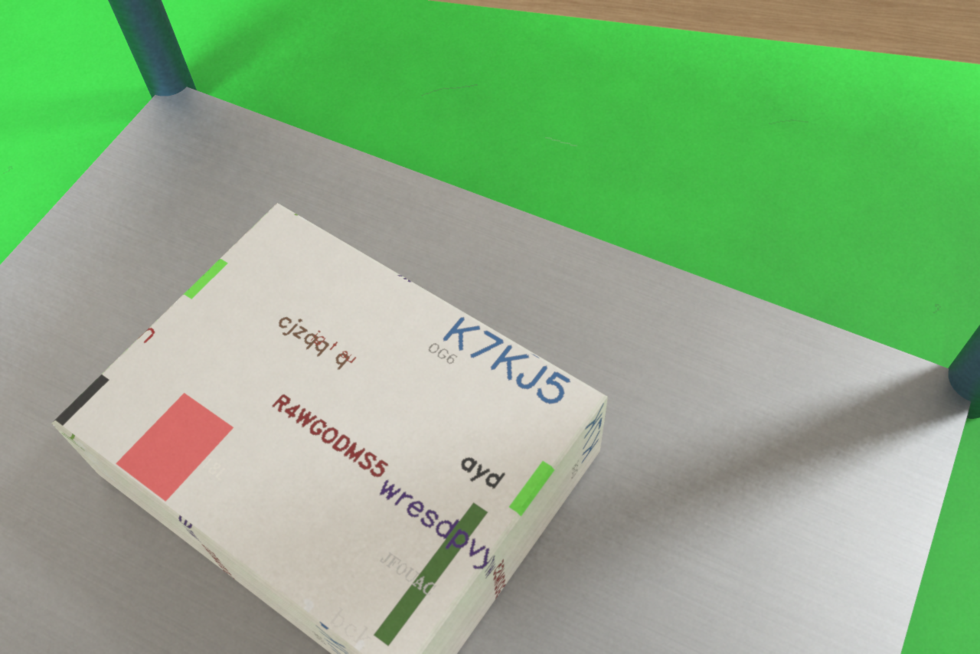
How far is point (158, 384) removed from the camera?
0.20m

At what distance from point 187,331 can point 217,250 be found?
0.05m

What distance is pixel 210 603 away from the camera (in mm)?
200

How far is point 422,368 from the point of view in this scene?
0.644 ft

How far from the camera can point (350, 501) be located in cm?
18.2

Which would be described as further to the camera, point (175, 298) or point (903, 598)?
point (175, 298)

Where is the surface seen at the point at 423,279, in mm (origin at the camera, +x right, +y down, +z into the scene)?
(-16, -12, 240)

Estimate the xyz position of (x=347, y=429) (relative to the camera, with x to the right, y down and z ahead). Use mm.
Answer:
(-27, 20, 190)

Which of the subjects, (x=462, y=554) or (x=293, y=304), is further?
(x=293, y=304)

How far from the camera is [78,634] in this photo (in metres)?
0.20

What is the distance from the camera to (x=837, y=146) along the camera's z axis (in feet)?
0.88

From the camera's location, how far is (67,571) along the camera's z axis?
204 millimetres

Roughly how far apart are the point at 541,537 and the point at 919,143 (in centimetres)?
15.3

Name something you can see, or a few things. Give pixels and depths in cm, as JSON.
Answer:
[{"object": "box", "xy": [340, 440], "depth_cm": 18.8}]

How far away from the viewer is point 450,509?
180mm

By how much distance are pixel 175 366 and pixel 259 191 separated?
7.3 cm

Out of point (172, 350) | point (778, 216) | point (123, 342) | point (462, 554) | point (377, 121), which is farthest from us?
point (377, 121)

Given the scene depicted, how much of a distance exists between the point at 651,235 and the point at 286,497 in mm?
119
